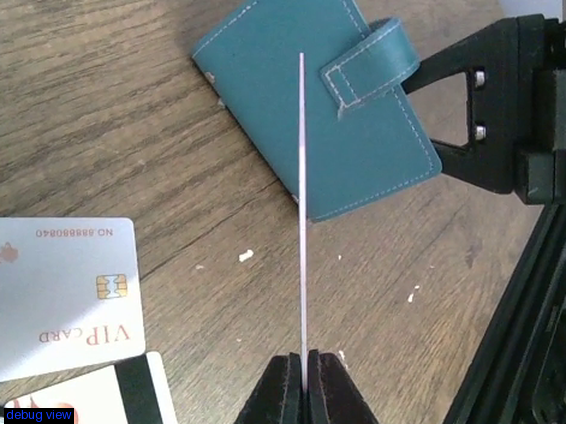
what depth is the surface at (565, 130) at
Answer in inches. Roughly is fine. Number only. 6
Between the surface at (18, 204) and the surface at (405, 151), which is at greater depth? surface at (405, 151)
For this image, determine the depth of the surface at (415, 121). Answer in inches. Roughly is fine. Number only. 8
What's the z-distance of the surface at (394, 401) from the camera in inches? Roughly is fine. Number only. 10
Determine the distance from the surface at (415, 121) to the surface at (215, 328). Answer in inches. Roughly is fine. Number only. 5
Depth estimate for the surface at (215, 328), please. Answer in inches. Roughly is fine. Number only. 8
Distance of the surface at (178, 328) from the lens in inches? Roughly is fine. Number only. 8
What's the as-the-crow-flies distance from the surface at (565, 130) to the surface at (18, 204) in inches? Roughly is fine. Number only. 7
